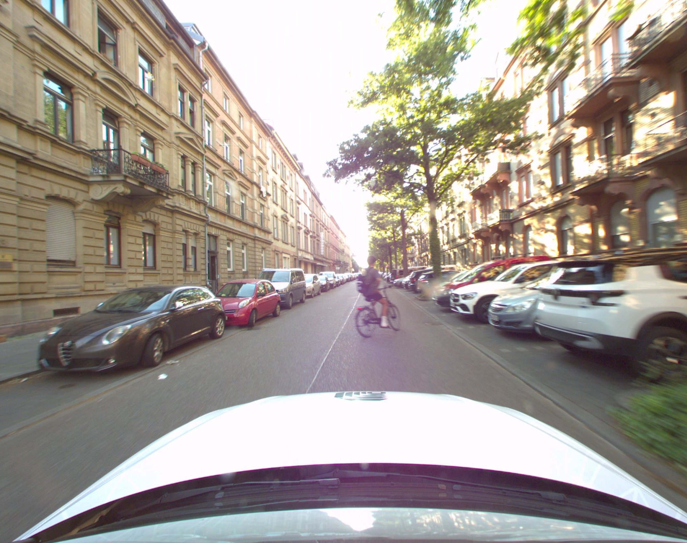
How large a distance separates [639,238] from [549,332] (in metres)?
11.2

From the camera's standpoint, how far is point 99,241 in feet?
37.0

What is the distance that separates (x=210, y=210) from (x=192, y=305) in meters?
13.3

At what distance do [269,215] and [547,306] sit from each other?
27158 millimetres

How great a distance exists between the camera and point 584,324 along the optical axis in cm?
408

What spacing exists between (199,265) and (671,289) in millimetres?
18113

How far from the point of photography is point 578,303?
13.7ft

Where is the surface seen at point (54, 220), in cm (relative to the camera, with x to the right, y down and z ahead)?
(-885, -153, 1001)

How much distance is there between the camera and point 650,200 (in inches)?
453

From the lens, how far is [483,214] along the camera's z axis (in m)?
28.5

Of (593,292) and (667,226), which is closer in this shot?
(593,292)

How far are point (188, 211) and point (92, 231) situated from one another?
531cm

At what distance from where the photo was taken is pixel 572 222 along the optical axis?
15.9 meters

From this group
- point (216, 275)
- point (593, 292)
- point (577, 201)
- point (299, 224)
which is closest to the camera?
point (593, 292)

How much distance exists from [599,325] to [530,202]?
736 inches

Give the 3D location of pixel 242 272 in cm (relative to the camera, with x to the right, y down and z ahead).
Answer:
(-734, 8, 2326)

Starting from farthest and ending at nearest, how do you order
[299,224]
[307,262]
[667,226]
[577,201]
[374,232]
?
[374,232] > [307,262] > [299,224] > [577,201] > [667,226]

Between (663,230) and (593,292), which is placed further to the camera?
(663,230)

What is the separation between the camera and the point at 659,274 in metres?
4.75

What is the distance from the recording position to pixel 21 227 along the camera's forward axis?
349 inches

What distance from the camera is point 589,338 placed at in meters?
3.98

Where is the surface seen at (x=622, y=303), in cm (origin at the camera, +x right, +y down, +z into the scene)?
(353, 40, 381)
